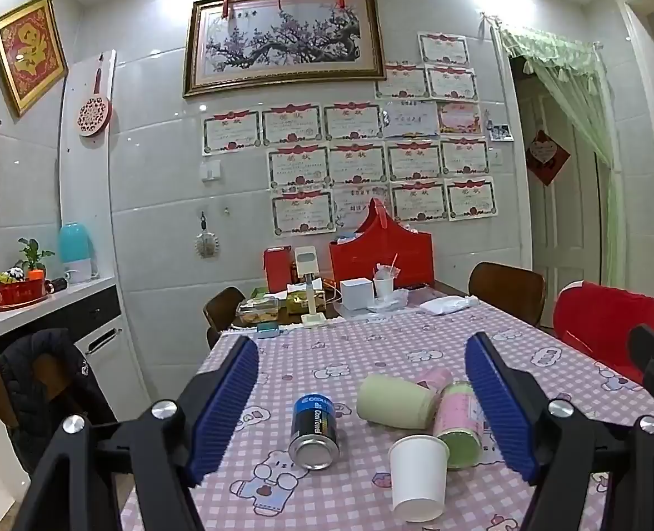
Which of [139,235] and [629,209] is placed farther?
[629,209]

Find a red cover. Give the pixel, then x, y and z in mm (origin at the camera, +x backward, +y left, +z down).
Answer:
(619, 329), at (-620, -728, 175)

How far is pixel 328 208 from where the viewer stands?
155.2 cm

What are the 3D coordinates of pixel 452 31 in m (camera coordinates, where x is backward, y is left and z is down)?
(-1.461, -0.654, -1.276)

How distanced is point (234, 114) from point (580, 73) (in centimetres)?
214.0

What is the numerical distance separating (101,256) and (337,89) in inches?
56.54

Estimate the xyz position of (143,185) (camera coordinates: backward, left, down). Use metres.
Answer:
(-1.475, 0.909, -0.378)

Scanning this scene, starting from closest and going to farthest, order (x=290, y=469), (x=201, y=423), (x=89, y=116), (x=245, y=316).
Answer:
(x=201, y=423) < (x=290, y=469) < (x=245, y=316) < (x=89, y=116)

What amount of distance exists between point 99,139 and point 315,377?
5.278 feet

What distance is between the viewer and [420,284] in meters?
1.39

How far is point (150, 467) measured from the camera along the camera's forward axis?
0.198 feet

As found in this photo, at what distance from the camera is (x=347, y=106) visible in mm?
1493

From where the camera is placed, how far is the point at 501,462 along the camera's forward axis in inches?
13.92

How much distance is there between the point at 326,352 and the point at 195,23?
1.70m

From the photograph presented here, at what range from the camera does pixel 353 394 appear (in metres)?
0.62

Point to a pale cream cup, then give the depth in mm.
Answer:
(395, 400), 469 mm

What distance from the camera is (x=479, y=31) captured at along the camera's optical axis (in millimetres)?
1467

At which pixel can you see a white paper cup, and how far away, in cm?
[419,476], 30.7 cm

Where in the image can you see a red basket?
[383,256]

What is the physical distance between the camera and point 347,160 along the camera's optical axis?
1528mm

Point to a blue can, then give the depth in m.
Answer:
(314, 429), 0.413 m

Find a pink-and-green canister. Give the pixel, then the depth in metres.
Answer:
(460,429), 0.360 metres

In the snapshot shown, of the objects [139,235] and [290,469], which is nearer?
[290,469]
